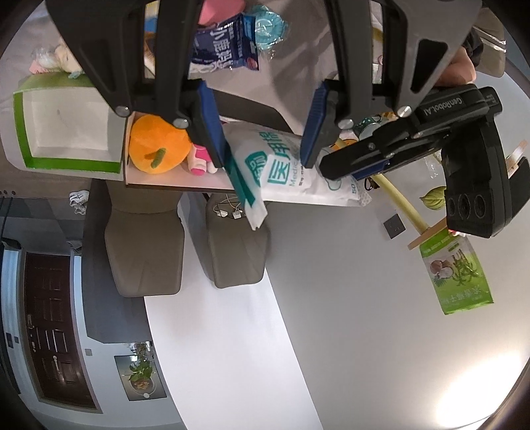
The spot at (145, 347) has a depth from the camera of 86 centimetres.
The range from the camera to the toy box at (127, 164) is 34 centimetres.
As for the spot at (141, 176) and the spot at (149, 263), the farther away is the spot at (149, 263).
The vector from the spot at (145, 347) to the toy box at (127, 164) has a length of 111 centimetres.
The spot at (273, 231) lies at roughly 143 centimetres from the camera.
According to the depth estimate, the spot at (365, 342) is 79 centimetres from the camera.
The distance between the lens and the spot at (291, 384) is 101 centimetres.
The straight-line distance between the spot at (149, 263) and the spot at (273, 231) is 85 centimetres.
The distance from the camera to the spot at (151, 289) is 94 centimetres.
